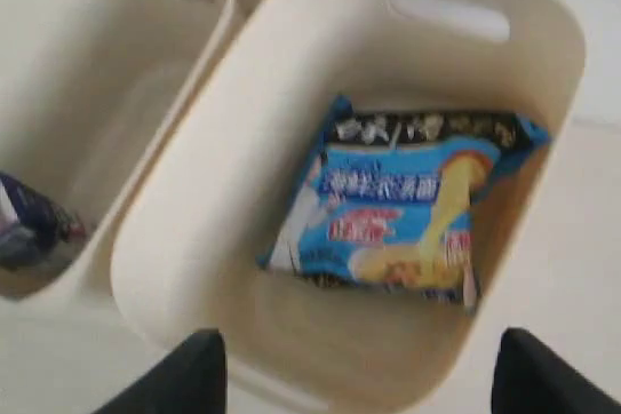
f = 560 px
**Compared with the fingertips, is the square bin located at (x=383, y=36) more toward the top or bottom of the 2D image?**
top

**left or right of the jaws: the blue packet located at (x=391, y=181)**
right

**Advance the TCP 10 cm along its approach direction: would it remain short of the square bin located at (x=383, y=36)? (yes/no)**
yes

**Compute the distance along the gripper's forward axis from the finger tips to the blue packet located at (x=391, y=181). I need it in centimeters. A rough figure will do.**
22 cm

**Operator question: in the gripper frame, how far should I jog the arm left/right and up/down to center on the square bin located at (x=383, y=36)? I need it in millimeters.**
17 mm to the right, 54 mm up

